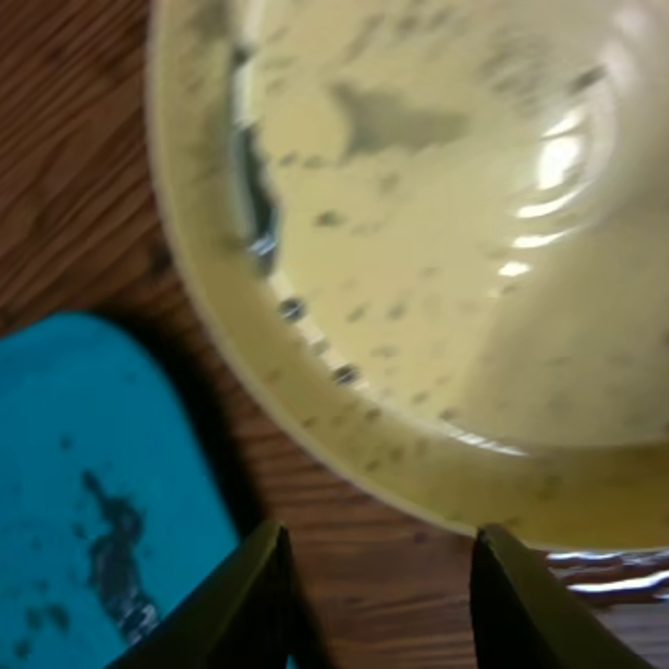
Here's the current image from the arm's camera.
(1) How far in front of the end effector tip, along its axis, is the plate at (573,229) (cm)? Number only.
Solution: 6.2
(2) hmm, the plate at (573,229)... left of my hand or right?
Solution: right
